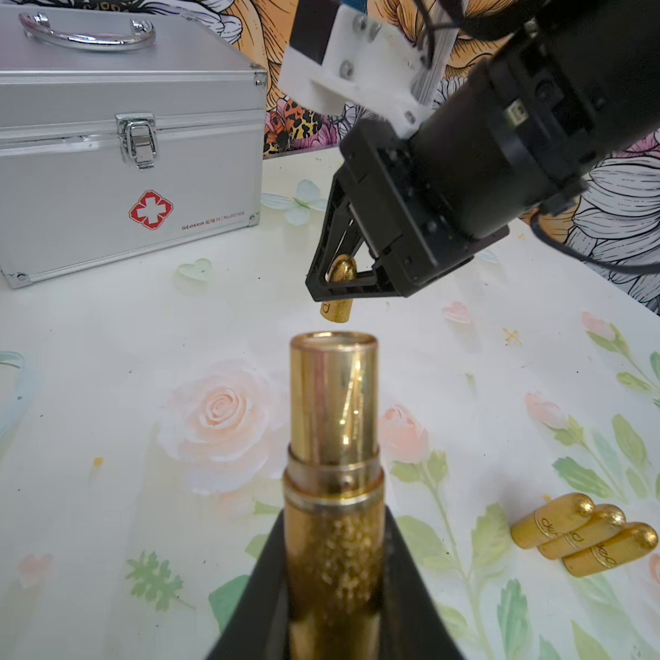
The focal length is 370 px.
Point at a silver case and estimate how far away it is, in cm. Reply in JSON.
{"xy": [24, 104], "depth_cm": 25.8}
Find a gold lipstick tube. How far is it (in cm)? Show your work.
Position in the image: (332, 622)
Edges: (284, 497), (383, 495)
Apparent size = √((383 - 284)² + (497 - 495)²) = 99 px
Actual size ≈ 1.7 cm
Distance from the camera = focal length × actual size / apparent size = 370 × 1.7 / 99 = 6.4 cm
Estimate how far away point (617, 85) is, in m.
0.12
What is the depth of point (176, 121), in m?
0.33
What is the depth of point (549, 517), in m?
0.25
